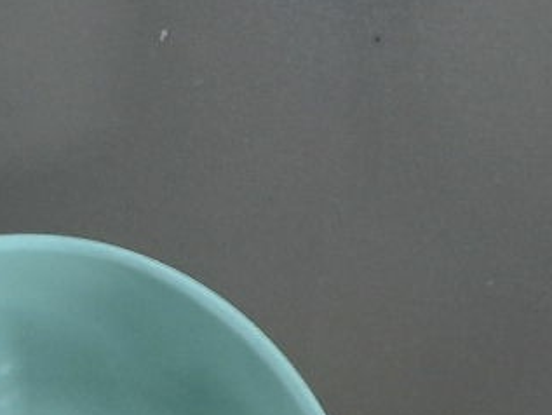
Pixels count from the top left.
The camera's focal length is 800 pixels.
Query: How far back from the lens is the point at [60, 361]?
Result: ~19.0 cm.
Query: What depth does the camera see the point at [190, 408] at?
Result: ~19.1 cm.
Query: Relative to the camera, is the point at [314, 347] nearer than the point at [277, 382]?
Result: No.
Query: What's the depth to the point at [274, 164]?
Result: ~21.3 cm.
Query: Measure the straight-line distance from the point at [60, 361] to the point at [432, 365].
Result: ~9.1 cm.
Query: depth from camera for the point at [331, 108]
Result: ~21.4 cm.
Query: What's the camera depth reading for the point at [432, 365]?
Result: ~20.4 cm.
